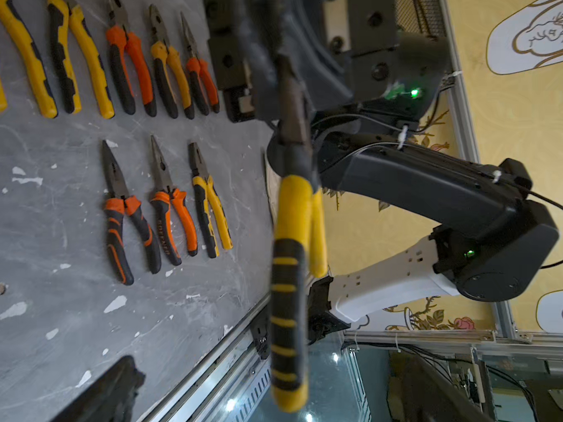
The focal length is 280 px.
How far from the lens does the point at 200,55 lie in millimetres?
519

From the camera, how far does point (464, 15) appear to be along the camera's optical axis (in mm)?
609

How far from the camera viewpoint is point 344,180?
25.3 cm

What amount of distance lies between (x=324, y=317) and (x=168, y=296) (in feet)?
0.880

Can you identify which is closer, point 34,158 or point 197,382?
point 34,158

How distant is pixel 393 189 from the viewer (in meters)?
0.258

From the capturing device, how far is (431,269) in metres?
0.365

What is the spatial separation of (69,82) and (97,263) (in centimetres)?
18.7

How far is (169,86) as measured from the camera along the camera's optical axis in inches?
16.26

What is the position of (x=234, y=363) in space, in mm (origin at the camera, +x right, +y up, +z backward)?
(-78, -231, -448)

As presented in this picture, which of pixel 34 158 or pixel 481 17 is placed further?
pixel 481 17

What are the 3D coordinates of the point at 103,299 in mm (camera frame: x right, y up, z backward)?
(-197, -91, -297)

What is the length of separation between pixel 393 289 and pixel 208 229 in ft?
0.938

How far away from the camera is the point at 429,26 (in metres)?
0.596

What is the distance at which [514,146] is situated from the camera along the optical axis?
61.9cm

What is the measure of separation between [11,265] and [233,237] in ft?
1.017

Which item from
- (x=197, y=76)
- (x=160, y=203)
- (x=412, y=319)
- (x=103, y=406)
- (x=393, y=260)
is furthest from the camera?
(x=412, y=319)

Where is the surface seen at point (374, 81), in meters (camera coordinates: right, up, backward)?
(0.043, 0.056, -0.132)

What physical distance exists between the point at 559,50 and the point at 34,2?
0.840 meters

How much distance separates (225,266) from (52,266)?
0.252m

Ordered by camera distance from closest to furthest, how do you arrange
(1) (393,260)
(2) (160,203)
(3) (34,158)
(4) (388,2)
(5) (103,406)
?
(5) (103,406) < (4) (388,2) < (3) (34,158) < (2) (160,203) < (1) (393,260)

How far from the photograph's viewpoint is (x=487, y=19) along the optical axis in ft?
1.955
